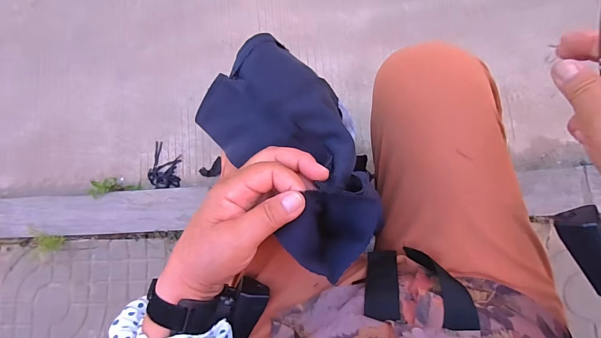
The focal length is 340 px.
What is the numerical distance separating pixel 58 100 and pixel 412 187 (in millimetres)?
1115

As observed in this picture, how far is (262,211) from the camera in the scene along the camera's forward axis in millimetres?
262

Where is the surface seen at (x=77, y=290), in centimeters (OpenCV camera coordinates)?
(-53.9, 29.4, 82.2)

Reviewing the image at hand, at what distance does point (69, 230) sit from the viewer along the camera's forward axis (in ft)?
2.768

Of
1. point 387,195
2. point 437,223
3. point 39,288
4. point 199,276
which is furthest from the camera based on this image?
point 39,288

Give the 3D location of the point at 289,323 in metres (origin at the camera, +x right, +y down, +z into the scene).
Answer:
(-0.011, 0.151, 0.333)

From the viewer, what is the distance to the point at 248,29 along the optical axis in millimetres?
984

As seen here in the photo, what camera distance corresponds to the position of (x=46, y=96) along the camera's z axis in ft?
3.432

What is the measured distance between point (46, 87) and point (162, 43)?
0.389 m

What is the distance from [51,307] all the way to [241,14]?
3.017ft

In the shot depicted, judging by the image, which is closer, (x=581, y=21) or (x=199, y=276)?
(x=199, y=276)

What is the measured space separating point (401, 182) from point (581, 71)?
0.584 feet

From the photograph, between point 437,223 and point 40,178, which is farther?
point 40,178

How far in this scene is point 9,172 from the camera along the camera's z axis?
1.051 metres

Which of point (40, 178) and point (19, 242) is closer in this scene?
point (19, 242)

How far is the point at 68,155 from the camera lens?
1.027 metres

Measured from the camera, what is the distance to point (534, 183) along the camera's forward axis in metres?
0.735

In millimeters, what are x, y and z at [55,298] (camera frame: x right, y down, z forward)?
(-601, 319, 835)

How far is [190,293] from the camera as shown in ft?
0.916

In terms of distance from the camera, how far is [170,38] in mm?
1018

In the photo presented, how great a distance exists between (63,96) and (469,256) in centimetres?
117.7

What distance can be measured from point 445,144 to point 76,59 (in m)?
1.141

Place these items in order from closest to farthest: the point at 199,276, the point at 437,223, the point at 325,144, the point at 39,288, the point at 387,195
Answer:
the point at 199,276 → the point at 325,144 → the point at 437,223 → the point at 387,195 → the point at 39,288
